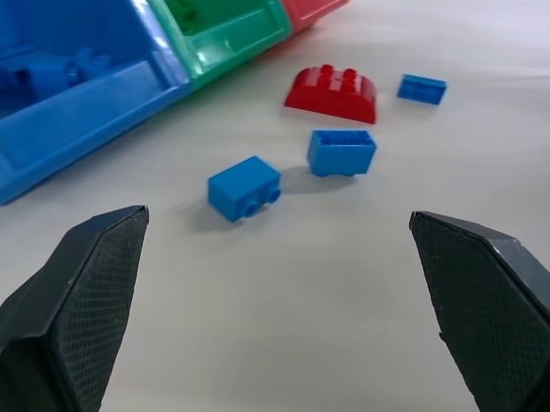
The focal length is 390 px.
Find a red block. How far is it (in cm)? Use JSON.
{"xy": [333, 93], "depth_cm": 25.1}
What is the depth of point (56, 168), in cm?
16.6
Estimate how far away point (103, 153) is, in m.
0.211
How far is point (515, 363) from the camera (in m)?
0.064
